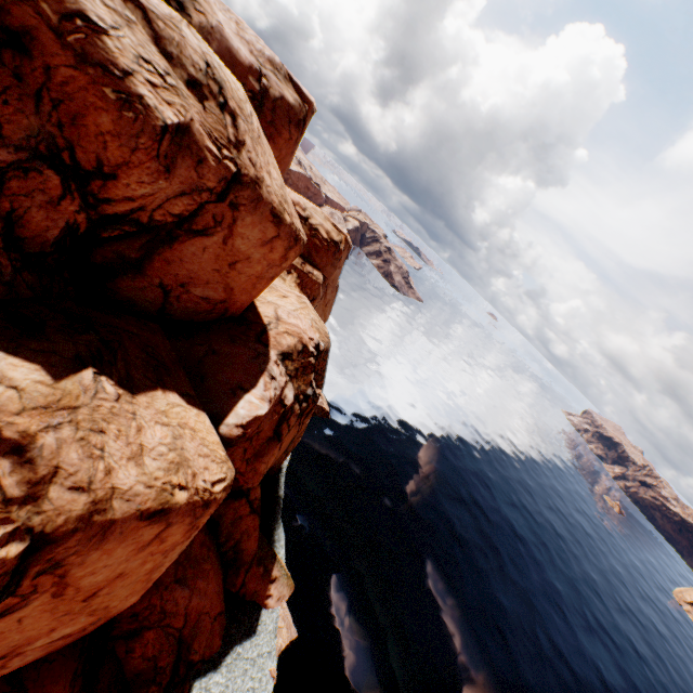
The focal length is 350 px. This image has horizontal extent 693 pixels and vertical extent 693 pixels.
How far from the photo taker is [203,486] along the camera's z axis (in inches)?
588

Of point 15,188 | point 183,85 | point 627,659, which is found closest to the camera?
point 15,188

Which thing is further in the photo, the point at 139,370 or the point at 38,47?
the point at 139,370

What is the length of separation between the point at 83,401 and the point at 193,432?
4.99 metres

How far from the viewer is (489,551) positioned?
51844mm

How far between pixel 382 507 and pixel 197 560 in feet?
90.7

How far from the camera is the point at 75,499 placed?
10.4 meters

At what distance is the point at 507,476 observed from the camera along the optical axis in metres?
77.1

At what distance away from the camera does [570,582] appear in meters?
61.7

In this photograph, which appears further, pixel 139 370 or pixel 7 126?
pixel 139 370

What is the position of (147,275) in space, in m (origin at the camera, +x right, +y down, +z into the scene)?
(-10.33, -3.69, 18.02)

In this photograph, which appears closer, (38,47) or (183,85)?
(38,47)

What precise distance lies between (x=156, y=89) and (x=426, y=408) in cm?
6979

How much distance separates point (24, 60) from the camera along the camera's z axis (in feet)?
33.9

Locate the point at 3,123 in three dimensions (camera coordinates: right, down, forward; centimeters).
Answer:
(-1007, -654, 1018)

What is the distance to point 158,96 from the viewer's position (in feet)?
41.4

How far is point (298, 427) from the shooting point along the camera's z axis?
2747cm

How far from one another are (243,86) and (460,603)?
2088 inches

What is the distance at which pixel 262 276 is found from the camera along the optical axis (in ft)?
74.2

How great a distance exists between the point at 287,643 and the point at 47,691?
51.3ft

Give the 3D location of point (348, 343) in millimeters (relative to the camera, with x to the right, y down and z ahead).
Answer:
(335, -558, 71375)

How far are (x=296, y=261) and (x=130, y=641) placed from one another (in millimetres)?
32424

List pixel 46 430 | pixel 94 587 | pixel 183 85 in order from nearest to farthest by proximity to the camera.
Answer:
pixel 46 430 < pixel 94 587 < pixel 183 85
